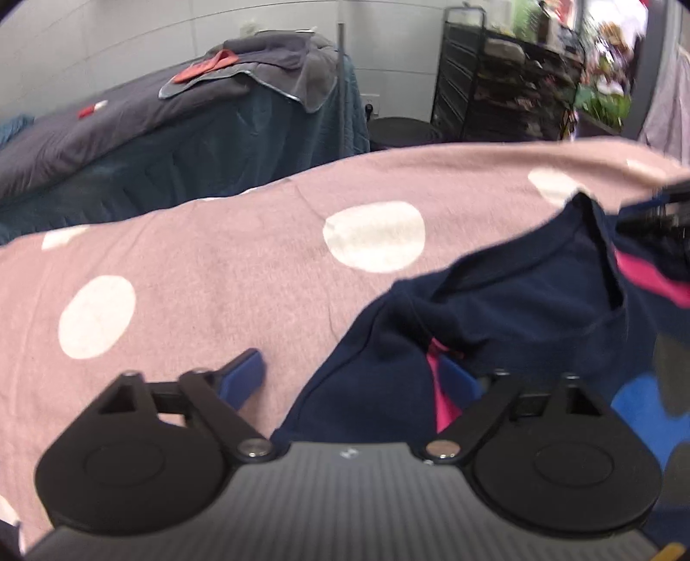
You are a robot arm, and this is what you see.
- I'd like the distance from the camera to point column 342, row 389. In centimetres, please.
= 12.0
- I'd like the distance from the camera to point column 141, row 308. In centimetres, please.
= 17.0
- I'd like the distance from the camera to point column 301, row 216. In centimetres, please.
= 23.3
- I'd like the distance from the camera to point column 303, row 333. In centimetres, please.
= 16.2
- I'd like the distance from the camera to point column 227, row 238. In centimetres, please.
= 21.7
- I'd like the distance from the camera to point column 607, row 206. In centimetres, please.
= 22.3
